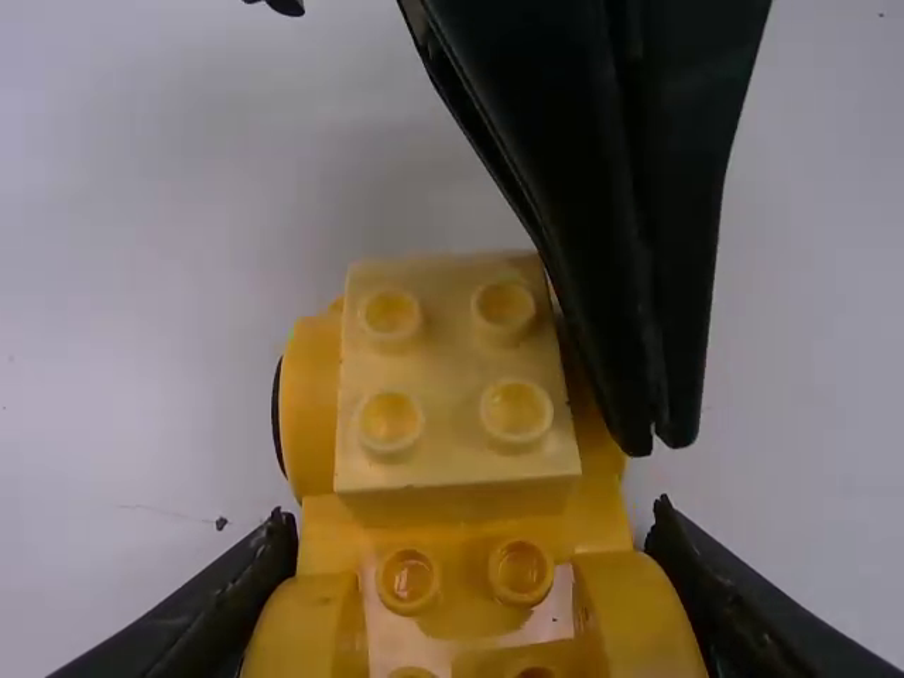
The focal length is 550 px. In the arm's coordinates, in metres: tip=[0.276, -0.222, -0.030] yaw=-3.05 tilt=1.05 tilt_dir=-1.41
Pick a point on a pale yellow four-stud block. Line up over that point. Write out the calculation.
Pale yellow four-stud block: pixel (448, 355)
Going straight down, the gripper lands at: (466, 544)
Gap right in the image ≈ 0.001 m
Gap up in the image ≈ 0.021 m
Image right, in the arm's axes = (cos(yaw), sin(yaw)) = (cos(-3.05), sin(-3.05)) = (-0.996, -0.091)
Image up, in the arm's axes = (-sin(yaw), cos(yaw)) = (0.091, -0.996)
Move = gap right × image right + gap up × image up = 0.001 × (-0.996, -0.091) + 0.021 × (0.091, -0.996) = (0.001, -0.021) m
New position = tip + move = (0.276, -0.222) + (0.001, -0.021) = (0.277, -0.243) m
Distance to move = √(0.001² + (-0.021)²) = 0.021 m
Already lined up (within 0.02 m)? 0.021 ≥ 0.02, so no
